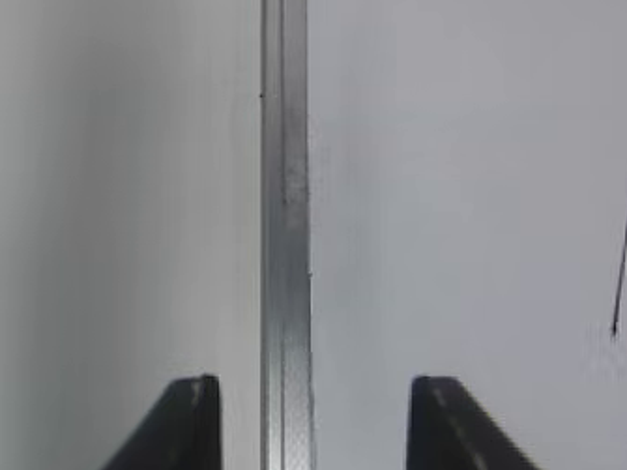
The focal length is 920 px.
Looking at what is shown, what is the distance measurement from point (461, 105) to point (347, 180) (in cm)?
5.6

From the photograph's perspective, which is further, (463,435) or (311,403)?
(311,403)

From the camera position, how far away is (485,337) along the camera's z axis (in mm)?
362

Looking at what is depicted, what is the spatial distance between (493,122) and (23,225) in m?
0.192

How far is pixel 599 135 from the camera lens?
1.236 feet

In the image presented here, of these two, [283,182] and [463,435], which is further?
[283,182]

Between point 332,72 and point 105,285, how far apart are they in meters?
0.125

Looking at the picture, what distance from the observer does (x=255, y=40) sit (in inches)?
14.78

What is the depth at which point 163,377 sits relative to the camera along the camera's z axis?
0.354 meters

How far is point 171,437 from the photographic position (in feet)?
0.323

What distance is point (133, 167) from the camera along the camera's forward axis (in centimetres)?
36.5

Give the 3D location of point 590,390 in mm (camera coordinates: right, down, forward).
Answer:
(106, 59, 362)

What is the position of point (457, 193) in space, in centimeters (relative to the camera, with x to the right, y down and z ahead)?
(5.8, -1.7, 37.0)

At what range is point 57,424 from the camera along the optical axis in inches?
13.74

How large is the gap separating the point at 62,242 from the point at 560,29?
22.0 centimetres

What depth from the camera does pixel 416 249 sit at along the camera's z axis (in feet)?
1.199

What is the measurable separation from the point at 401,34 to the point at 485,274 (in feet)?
0.340

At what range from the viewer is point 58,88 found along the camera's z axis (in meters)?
0.368

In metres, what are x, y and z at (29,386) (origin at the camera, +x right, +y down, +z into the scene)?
(-0.108, 0.058, 0.350)

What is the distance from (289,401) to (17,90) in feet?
0.540
